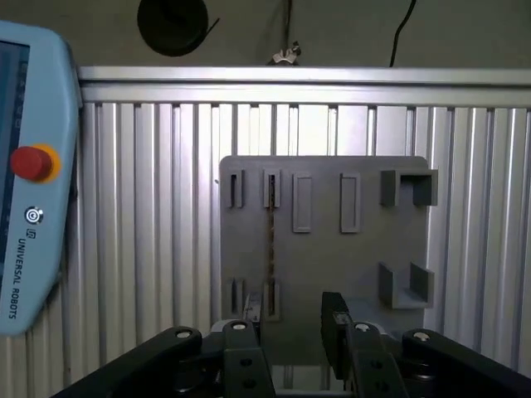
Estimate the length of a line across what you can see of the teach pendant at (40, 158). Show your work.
True size ≈ 26.5 cm
Edges: (40, 27), (40, 309)
Apparent size = 309 - 27 = 282 px
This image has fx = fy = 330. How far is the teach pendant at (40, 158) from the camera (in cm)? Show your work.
Depth = focal length · true size / apparent size = 330 · 26.5 / 282 = 31.0 cm
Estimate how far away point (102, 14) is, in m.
1.12
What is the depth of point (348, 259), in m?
0.33
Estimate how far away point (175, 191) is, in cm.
33.7
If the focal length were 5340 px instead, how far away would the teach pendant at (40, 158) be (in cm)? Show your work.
Depth = focal length · true size / apparent size = 5340 · 26.5 / 282 = 501.8 cm
